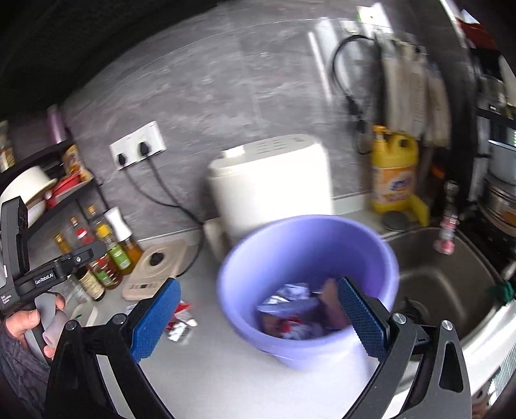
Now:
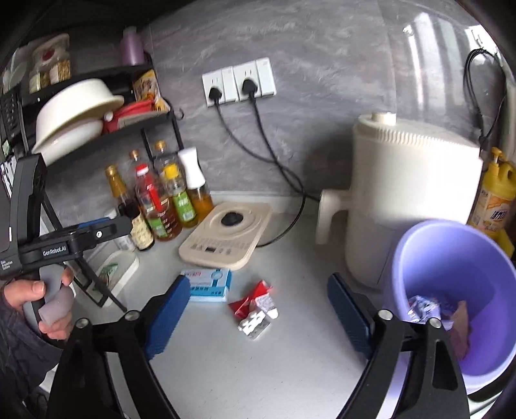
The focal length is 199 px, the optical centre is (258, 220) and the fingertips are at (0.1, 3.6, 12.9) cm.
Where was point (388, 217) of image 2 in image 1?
[240, 230]
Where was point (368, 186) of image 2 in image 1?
[220, 212]
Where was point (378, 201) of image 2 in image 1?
[228, 221]
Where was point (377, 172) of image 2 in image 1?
[219, 201]
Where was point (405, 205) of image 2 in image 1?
[247, 218]
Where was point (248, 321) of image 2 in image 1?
[172, 331]
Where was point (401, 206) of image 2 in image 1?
[244, 219]
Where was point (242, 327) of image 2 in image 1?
[169, 336]
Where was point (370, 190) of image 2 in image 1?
[222, 215]
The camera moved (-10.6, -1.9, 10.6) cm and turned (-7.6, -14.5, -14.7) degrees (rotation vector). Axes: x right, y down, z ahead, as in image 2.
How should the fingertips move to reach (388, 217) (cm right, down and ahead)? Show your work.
In image 1: (240, 230)
Lens distortion: too large to triangulate
Depth: about 20.6 cm
Right of the camera: about 16.0 cm
Down from the camera: about -0.4 cm
From the fingertips = (right, down, depth) - fingertips = (16.0, -0.4, 20.6) - (0.1, 3.6, 12.9) = (15.9, -4.0, 7.7) cm
Between the fingers? no
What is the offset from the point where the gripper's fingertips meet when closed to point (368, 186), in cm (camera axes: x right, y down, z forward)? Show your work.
In image 1: (220, 212)
Lens distortion: too large to triangulate
Depth: about 22.0 cm
Right of the camera: about 13.8 cm
Down from the camera: about -4.3 cm
From the fingertips = (right, down, depth) - fingertips = (13.8, -4.3, 22.0) - (0.1, 3.6, 12.9) = (13.7, -7.9, 9.1) cm
Between the fingers? no
